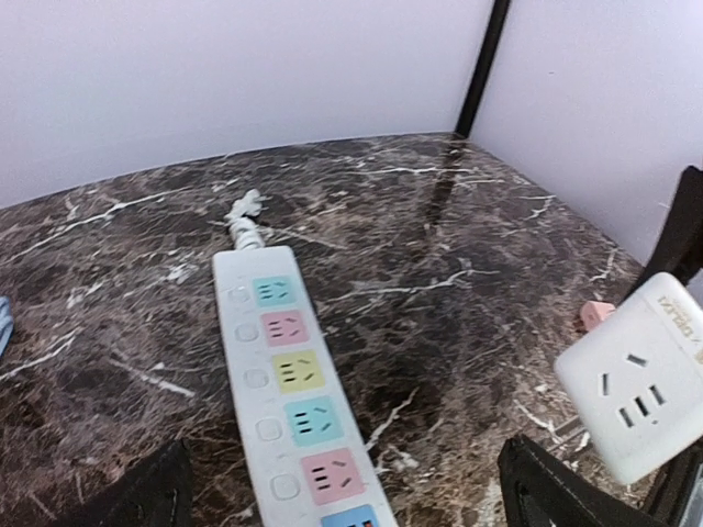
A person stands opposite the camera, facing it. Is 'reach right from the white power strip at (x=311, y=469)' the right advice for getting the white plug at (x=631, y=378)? No
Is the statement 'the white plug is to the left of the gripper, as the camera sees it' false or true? False
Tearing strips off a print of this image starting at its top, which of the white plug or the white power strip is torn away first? The white plug
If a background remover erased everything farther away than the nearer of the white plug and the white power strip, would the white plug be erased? No
